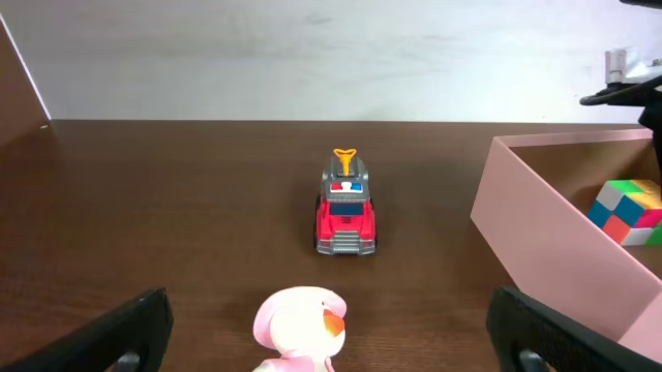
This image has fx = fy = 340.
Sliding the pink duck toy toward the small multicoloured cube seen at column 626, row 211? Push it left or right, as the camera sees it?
right
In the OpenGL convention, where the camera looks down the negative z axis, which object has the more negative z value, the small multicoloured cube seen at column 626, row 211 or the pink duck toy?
the small multicoloured cube
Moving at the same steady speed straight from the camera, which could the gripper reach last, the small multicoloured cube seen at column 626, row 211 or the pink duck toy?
the small multicoloured cube
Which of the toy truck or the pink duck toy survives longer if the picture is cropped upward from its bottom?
the toy truck
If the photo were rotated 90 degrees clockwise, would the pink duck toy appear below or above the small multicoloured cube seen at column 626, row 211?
above
